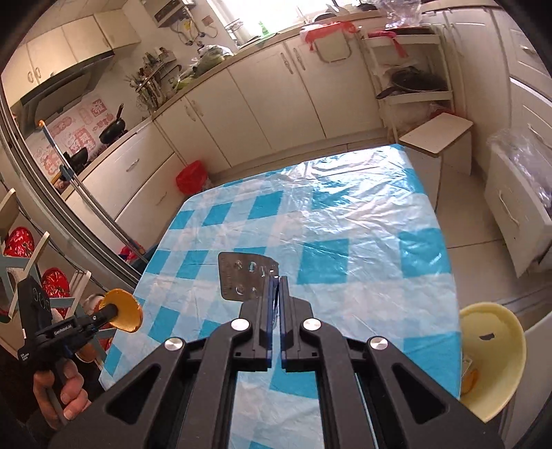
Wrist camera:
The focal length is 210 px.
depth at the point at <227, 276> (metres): 0.16
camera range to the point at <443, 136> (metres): 0.50
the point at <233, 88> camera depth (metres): 1.04
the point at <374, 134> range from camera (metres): 1.07
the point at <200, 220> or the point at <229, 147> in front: point at <200, 220>
